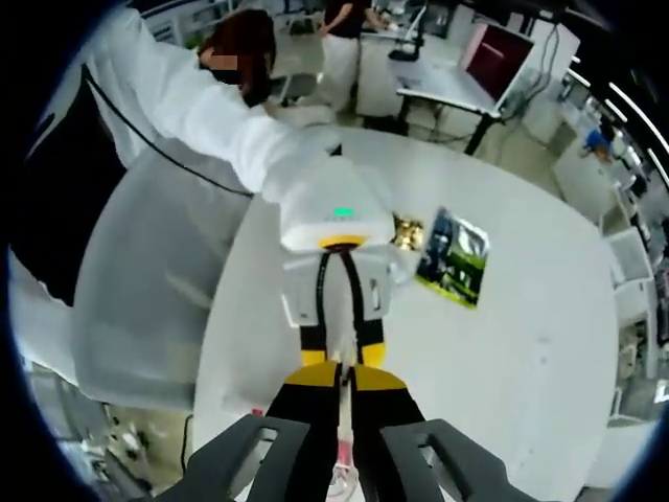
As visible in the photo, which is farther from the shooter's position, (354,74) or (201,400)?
(354,74)

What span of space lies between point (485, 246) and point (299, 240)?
368 mm

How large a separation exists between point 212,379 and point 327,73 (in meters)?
1.984

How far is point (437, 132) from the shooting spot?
61.04 inches

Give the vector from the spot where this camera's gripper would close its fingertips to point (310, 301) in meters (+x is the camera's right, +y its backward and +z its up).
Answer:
(-0.042, -0.049, 0.023)

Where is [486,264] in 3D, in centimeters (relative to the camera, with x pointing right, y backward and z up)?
(24.8, -34.4, -0.4)

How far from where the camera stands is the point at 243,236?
33.6cm

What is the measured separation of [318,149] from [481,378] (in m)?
0.368

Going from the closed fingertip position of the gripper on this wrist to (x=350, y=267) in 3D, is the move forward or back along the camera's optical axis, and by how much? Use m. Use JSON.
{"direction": "forward", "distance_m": 0.050}

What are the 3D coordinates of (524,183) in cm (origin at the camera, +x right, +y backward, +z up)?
(50.4, -45.8, 22.5)

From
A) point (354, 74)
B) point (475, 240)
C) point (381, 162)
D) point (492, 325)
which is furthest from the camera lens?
point (354, 74)

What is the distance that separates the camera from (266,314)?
29.1cm

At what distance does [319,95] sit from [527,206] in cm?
181.4

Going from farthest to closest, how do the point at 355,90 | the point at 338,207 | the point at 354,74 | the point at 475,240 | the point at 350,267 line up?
1. the point at 355,90
2. the point at 354,74
3. the point at 475,240
4. the point at 350,267
5. the point at 338,207

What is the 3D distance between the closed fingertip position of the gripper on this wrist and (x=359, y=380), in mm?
38

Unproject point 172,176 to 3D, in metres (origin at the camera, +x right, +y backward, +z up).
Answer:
(-0.248, -0.223, 0.121)

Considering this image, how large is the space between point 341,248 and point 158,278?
262 millimetres

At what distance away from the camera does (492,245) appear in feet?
1.185

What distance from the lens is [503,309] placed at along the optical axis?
0.313 metres

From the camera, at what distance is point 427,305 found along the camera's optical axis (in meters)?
0.309

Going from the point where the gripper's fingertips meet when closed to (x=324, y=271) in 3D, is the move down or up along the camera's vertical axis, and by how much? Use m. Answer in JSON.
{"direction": "up", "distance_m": 0.048}

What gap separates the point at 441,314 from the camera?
0.305m

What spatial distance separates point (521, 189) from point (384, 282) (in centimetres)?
55.4

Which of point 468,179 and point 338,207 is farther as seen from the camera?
point 468,179

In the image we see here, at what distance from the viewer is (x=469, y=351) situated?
28.4 centimetres

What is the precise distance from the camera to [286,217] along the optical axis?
12.0cm

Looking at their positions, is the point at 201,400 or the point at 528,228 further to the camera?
the point at 528,228
